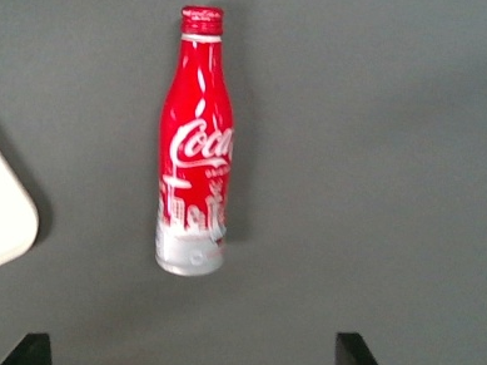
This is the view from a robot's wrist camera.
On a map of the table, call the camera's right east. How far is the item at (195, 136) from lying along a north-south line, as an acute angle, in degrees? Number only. 10
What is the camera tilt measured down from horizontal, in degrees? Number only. 70
